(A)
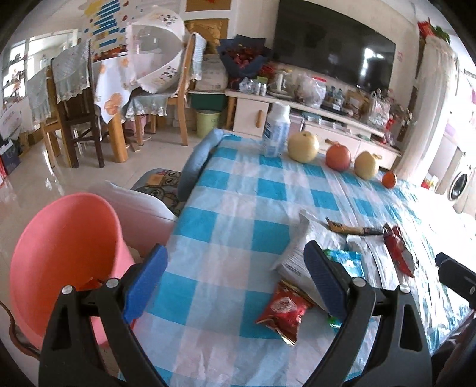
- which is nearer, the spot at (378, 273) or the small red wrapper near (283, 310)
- The small red wrapper near (283, 310).
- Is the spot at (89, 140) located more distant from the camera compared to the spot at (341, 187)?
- yes
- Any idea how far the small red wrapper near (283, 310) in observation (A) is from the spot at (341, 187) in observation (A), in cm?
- The distance is about 33.6 centimetres.
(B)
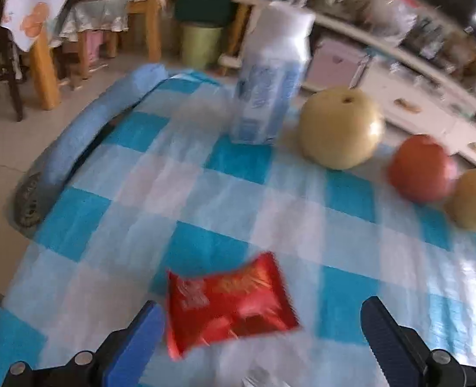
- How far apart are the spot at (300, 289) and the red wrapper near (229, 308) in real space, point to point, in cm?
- That's roughly 5.9 centimetres.
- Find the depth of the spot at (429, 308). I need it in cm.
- 16.8 centimetres or so.
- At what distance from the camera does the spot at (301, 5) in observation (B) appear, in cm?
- It's about 89.5 centimetres away.
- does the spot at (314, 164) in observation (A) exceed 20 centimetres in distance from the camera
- yes
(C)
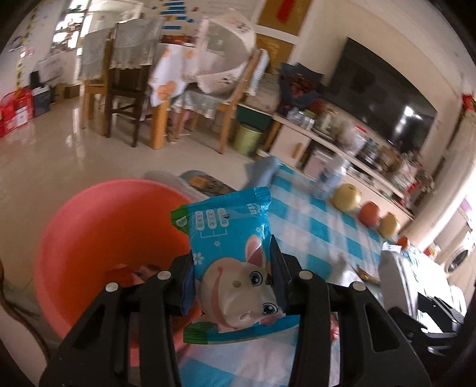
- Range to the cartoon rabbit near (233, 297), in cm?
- I'd estimate 8.5 centimetres.
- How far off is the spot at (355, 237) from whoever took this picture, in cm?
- It's 38.6 centimetres away.
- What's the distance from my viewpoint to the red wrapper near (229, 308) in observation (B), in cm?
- Roughly 13.4 centimetres.
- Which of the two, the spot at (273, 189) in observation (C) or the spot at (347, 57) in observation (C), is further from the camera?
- Probably the spot at (347, 57) in observation (C).
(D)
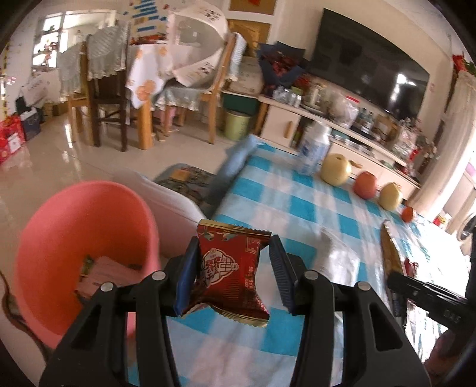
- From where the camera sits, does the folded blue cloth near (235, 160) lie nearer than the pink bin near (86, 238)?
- no
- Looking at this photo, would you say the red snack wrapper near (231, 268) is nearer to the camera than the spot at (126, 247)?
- yes
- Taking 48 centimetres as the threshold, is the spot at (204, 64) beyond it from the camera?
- yes
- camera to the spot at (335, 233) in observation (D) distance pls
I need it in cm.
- Somewhere near 29.3 centimetres.
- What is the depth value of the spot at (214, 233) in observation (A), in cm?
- About 24.6 centimetres from the camera.
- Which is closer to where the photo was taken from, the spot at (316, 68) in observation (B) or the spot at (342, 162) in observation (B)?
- The nearer one is the spot at (342, 162) in observation (B).
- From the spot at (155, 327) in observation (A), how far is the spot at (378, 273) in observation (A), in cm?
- ~29.1 centimetres
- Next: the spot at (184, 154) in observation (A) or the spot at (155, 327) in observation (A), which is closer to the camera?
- Pretty sure it's the spot at (155, 327) in observation (A).
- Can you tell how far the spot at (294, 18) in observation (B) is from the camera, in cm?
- Estimated at 16.5 centimetres.
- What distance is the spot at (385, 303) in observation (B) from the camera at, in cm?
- It's 16.9 centimetres away.
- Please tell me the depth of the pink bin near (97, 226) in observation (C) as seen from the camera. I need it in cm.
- About 20.8 centimetres.
